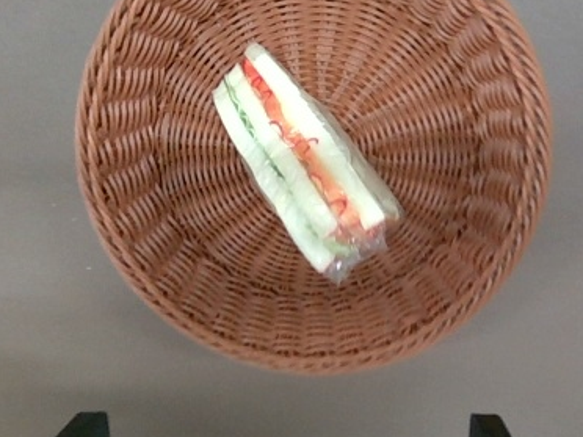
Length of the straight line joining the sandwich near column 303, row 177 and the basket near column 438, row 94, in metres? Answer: 0.127
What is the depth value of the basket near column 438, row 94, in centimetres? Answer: 39.7
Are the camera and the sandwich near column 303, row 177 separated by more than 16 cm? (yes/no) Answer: yes
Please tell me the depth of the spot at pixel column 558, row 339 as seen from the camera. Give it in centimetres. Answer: 45.5
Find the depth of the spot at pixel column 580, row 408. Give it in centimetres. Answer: 47.1
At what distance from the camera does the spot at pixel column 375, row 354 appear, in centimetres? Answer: 41.0
